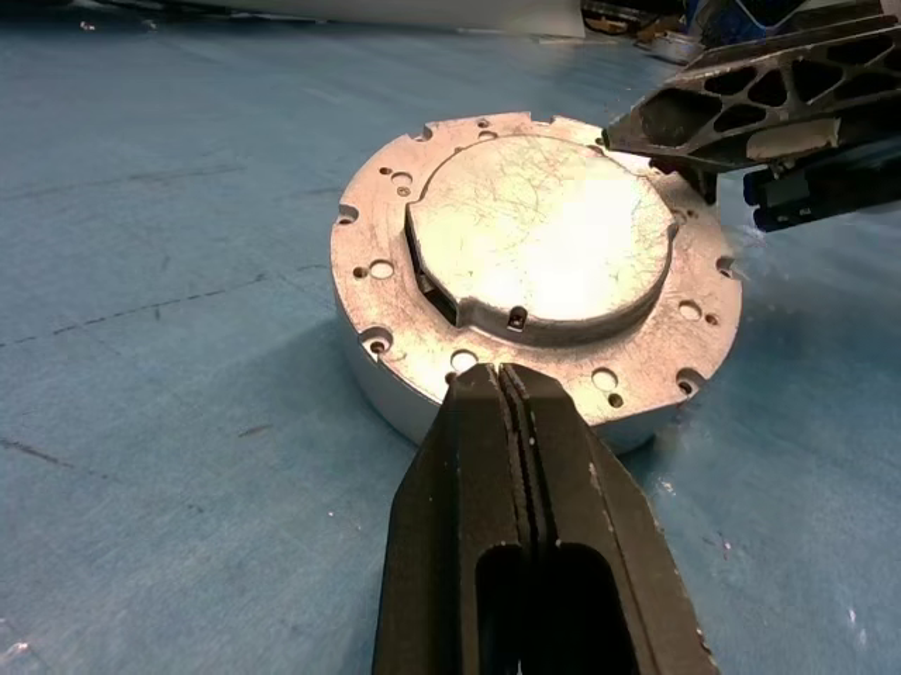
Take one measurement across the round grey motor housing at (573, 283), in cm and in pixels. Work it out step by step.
Physical size ≈ 9.4 cm
Edge pixels: (331, 270), (740, 292)
Size in pixels = √((740 − 331)² + (292 − 270)²) = 410 px
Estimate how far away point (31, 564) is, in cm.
9.0
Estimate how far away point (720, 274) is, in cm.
13.1
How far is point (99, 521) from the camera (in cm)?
9.8
